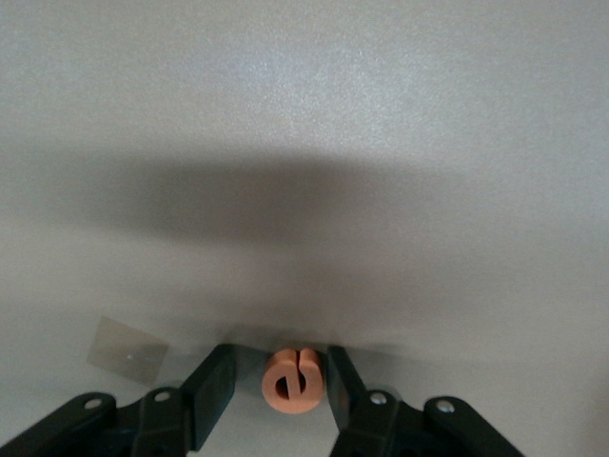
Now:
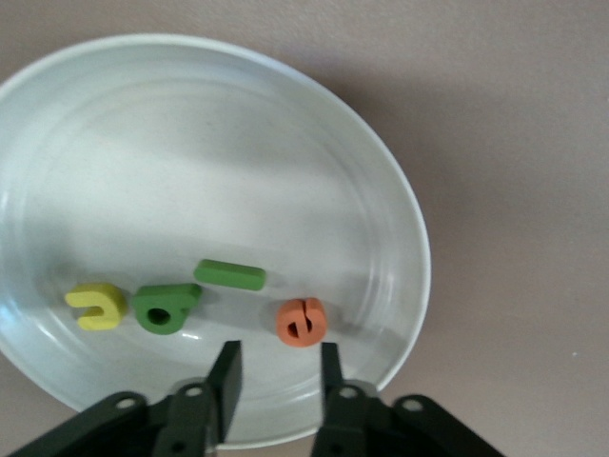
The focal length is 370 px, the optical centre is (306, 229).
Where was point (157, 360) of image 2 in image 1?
out of view
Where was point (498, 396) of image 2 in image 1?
out of view
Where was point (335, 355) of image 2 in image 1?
on the gripper
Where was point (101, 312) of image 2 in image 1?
out of view
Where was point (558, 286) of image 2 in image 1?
out of view
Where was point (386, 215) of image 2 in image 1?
out of view
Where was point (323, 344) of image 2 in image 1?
on the gripper
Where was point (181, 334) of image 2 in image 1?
out of view
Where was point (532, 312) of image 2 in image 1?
out of view
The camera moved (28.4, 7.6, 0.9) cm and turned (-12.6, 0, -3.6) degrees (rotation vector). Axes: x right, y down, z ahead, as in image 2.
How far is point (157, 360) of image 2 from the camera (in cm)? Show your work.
Same point in image 1: out of view, so can't triangulate
Depth by eye ≈ 19.9 cm
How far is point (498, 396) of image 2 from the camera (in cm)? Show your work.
Same point in image 1: out of view, so can't triangulate
Depth by eye ≈ 21.1 cm
